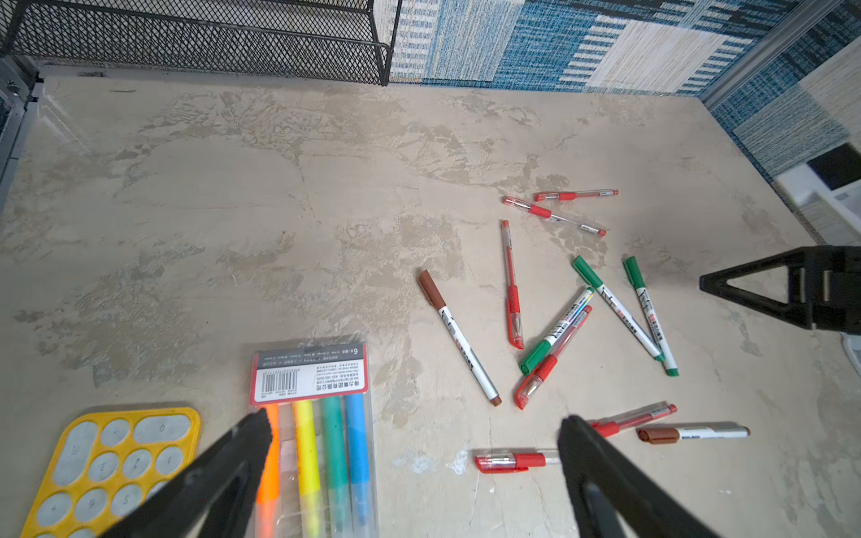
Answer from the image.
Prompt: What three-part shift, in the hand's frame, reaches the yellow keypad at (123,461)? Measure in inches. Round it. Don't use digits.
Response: Left: eight inches, down: five inches, forward: three inches

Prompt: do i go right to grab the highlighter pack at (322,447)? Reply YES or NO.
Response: NO

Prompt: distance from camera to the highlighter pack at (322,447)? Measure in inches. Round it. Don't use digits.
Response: Nine inches

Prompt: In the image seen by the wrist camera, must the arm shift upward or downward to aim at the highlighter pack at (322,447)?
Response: Down

